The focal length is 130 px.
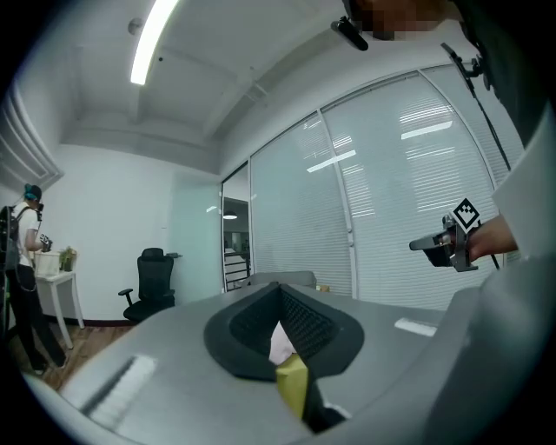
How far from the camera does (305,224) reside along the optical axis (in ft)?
3.82

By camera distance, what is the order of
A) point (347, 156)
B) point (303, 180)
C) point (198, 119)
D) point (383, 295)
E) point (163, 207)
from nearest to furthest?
point (383, 295) → point (347, 156) → point (303, 180) → point (163, 207) → point (198, 119)

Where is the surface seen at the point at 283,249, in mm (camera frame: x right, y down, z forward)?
(49, 288, 1305)

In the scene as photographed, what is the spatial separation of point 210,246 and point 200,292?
0.81 m

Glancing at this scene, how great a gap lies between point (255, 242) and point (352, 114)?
1.72 m

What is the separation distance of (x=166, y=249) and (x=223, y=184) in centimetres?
161.1

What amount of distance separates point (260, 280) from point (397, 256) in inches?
36.32

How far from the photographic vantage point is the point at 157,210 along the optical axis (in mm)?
1600

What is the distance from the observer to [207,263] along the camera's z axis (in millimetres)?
2035

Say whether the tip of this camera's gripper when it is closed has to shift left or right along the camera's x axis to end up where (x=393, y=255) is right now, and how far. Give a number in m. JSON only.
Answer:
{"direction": "right", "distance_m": 0.751}

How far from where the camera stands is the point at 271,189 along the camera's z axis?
59.04 inches

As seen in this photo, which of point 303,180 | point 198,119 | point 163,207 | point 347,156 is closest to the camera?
point 347,156

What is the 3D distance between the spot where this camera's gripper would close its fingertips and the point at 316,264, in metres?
1.04

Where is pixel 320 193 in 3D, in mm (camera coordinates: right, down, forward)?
(358, -236, 1097)

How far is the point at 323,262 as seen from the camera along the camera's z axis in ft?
3.34

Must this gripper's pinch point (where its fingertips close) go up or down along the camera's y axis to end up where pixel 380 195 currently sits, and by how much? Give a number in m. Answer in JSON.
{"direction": "up", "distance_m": 0.233}

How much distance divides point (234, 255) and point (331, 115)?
283.0 cm

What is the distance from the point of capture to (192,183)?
2.07 m

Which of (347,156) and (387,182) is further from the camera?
(347,156)

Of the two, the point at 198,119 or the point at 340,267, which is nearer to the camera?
the point at 340,267

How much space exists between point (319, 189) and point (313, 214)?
0.22 metres

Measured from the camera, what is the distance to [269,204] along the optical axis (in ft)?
4.90

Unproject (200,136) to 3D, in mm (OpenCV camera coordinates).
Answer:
(-1738, -1855, 2362)

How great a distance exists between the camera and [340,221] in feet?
3.15

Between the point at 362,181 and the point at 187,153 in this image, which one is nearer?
the point at 362,181

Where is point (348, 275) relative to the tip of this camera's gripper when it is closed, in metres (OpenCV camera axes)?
(0.516, 0.356, 0.765)

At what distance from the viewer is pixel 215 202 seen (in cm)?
235.7
